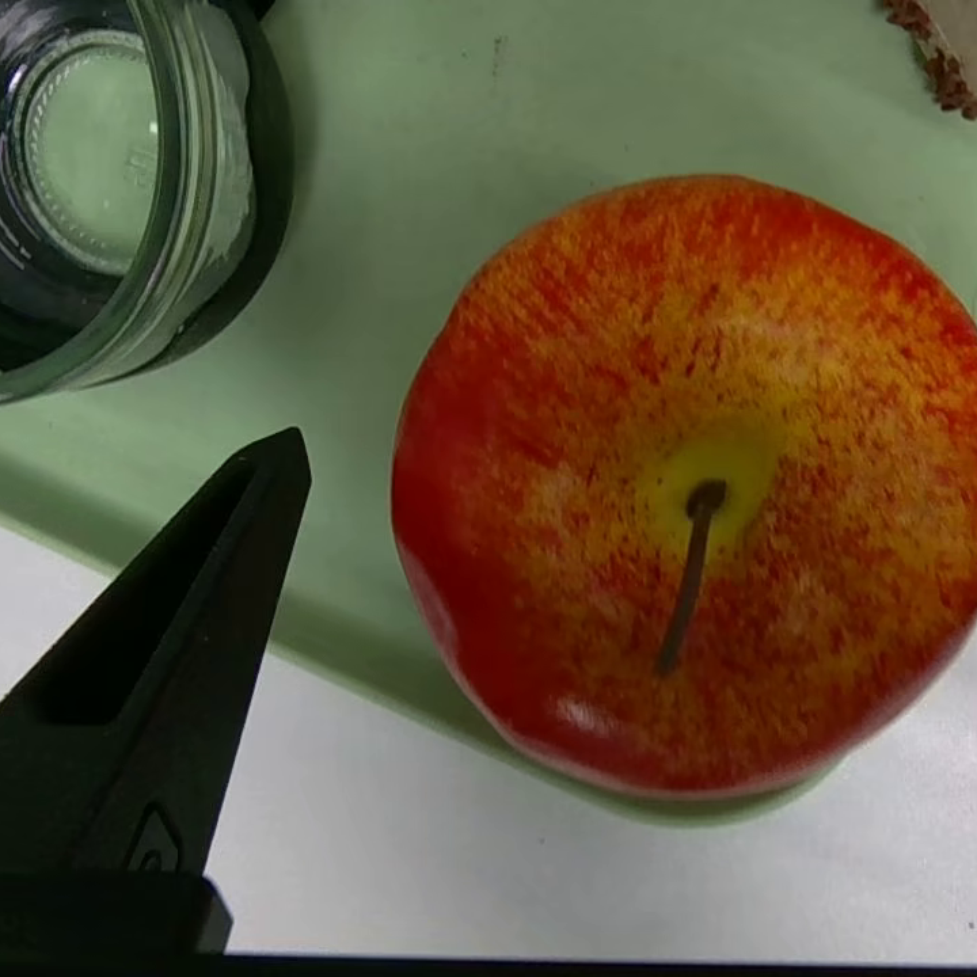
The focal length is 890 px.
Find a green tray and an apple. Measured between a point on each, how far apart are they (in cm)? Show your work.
Green tray: pixel (482, 106), depth ~ 15.1 cm
Apple: pixel (704, 443), depth ~ 9.4 cm
Gap in the image plane ~ 6.8 cm
Depth gap = 15.1 - 9.4 = 5.7 cm
Distance = sqrt(gap in the image plane**2 + depth gap**2) = sqrt(6.8**2 + 5.7**2) = 8.9 cm
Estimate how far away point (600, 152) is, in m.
0.151
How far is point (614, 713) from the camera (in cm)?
10.1
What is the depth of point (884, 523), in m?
0.095
